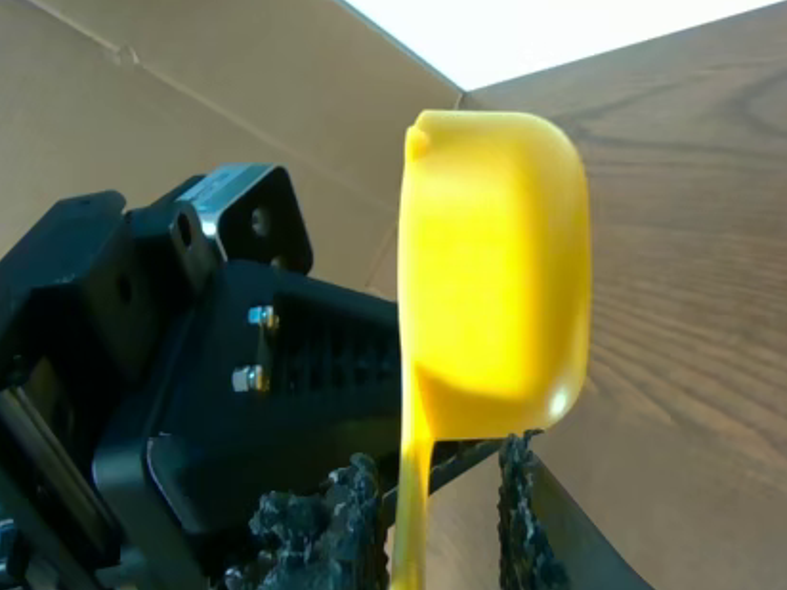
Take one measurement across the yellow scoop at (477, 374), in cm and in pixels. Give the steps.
Physical size ≈ 3.1 cm
Endpoints: (404, 372), (584, 377)
Size in pixels = sqrt((584 - 404)^2 + (377 - 372)^2) = 180 px
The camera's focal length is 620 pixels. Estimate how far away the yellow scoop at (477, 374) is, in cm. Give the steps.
Depth = focal length * physical size / size in pixels = 620 * 3.1 / 180 = 10.7 cm
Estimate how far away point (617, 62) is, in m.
0.657
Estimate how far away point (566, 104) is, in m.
0.704
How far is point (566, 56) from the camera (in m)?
0.736
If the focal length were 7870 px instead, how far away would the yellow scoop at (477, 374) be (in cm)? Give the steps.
Depth = focal length * physical size / size in pixels = 7870 * 3.1 / 180 = 135.5 cm
